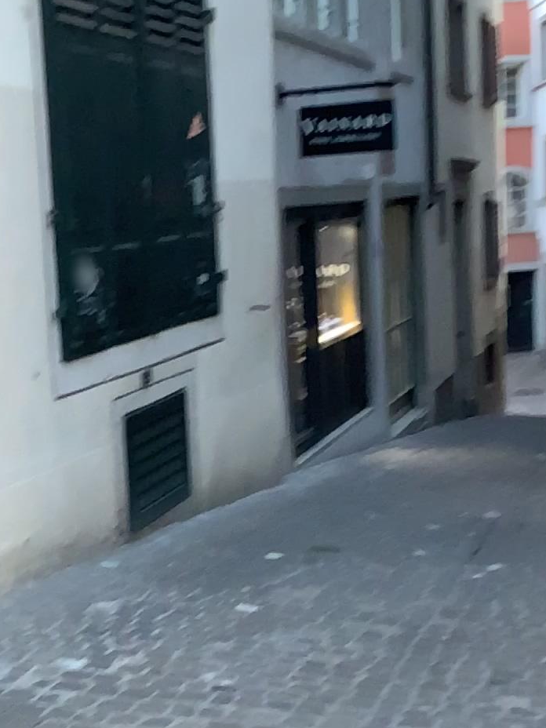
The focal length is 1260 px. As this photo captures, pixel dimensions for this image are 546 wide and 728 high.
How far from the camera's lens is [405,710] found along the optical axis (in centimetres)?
370

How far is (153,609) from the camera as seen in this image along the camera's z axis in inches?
189

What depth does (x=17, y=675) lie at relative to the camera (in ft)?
13.1

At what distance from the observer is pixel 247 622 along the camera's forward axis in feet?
15.3
